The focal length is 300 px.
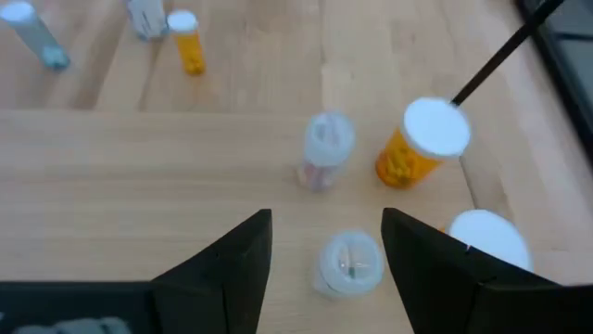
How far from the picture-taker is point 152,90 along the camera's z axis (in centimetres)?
31.7

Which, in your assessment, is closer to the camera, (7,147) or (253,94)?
(7,147)

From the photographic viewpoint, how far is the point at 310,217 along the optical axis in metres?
0.227

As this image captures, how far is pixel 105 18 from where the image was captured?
356 mm

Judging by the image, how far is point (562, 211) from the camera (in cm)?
30.6

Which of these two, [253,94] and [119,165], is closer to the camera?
[119,165]

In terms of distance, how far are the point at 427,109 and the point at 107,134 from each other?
0.797 ft

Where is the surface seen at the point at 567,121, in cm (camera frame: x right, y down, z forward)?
(32.9, -5.9, 36.2)

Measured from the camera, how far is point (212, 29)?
36.7 centimetres

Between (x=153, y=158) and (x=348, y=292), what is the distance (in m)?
0.176

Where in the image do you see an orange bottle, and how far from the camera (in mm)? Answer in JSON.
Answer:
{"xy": [419, 145], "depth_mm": 187}

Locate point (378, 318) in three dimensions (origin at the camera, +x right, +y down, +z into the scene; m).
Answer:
(0.054, 0.101, 0.201)

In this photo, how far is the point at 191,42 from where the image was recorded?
0.965ft

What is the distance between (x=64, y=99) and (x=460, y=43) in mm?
482

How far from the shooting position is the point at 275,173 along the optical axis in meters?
0.240

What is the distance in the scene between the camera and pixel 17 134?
9.04 inches

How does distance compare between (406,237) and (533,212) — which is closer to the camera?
(406,237)

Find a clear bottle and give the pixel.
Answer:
(347, 263)

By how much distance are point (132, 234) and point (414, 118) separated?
0.207 meters
